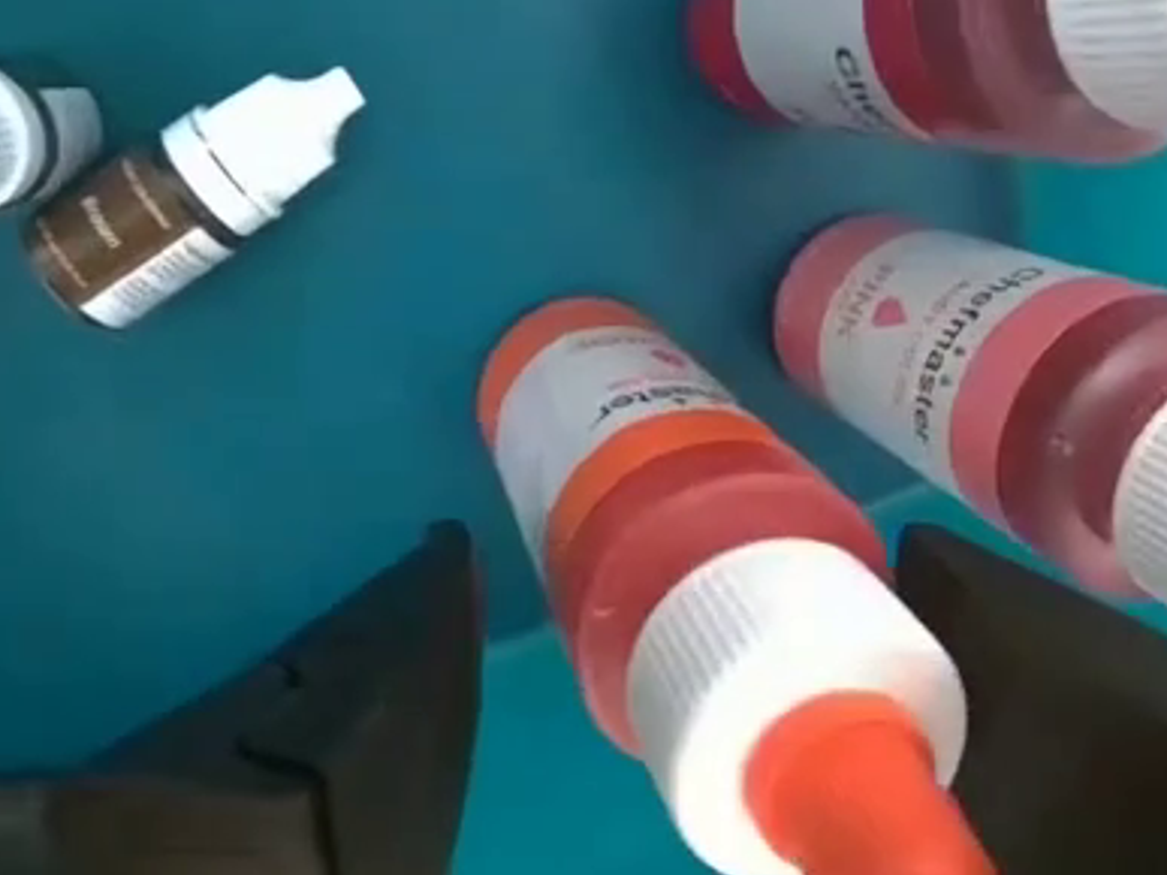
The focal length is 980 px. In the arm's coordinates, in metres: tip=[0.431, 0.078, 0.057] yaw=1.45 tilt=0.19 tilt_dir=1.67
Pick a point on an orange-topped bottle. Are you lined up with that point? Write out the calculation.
Orange-topped bottle: pixel (686, 553)
Where the gripper would land: (696, 558)
Gap right in the image ≈ -0.006 m
Gap up in the image ≈ 0.009 m
Image right, in the arm's axes = (cos(yaw), sin(yaw)) = (cos(1.45), sin(1.45)) = (0.121, 0.993)
Image up, in the arm's axes = (-sin(yaw), cos(yaw)) = (-0.993, 0.121)
Move = gap right × image right + gap up × image up = -0.006 × (0.121, 0.993) + 0.009 × (-0.993, 0.121) = (-0.010, -0.005) m
Goal = tip + move = (0.431, 0.078) + (-0.010, -0.005) = (0.421, 0.073) m
Length of the move = √((-0.010)² + (-0.005)²) = 0.011 m
Lined up (within 0.02 m)? 0.011 < 0.02, so yes
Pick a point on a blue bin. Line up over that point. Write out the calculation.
Blue bin: pixel (85, 568)
Where the gripper would land: (696, 558)
Gap right in the image ≈ -0.086 m
Gap up in the image ≈ -0.028 m
Image right, in the arm's axes = (cos(yaw), sin(yaw)) = (cos(1.45), sin(1.45)) = (0.121, 0.993)
Image up, in the arm's axes = (-sin(yaw), cos(yaw)) = (-0.993, 0.121)
Move = gap right × image right + gap up × image up = -0.086 × (0.121, 0.993) + (-0.028) × (-0.993, 0.121) = (0.017, -0.089) m
Goal = tip + move = (0.431, 0.078) + (0.017, -0.089) = (0.448, -0.011) m
Length of the move = √(0.017² + (-0.089)²) = 0.091 m
Lined up before moving (within 0.02 m)? 0.091 ≥ 0.02, so no
